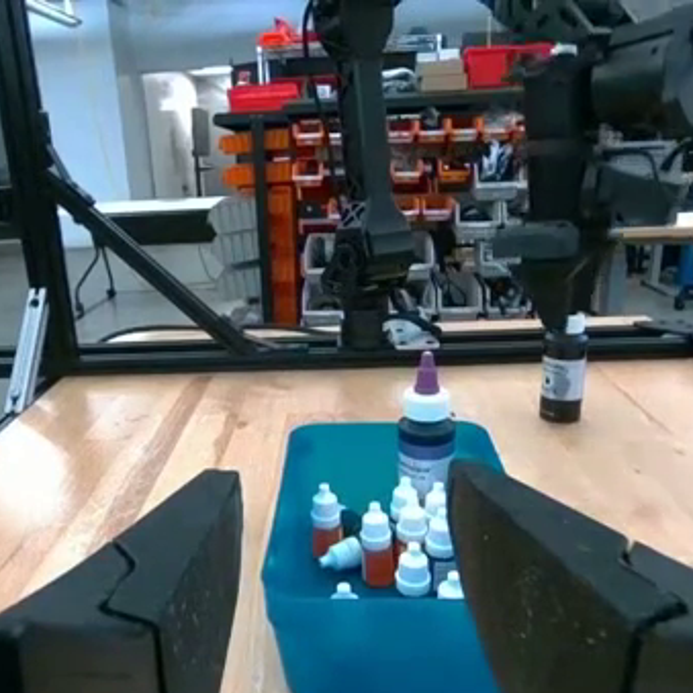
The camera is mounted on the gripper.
For the gripper to distance itself from the taller purple-tipped bottle, does it need to move left or right?
Left.
Is 200 mm forward too short, in the sense that the gripper's fingertips would stop short of the taller purple-tipped bottle?
Yes.
If the robot moves its gripper to the left, does the gripper head toward the white cap @ (413,565)?
No.
which way does the taller purple-tipped bottle move in the image to get to the white cap @ (413,565), up or down?
Down.
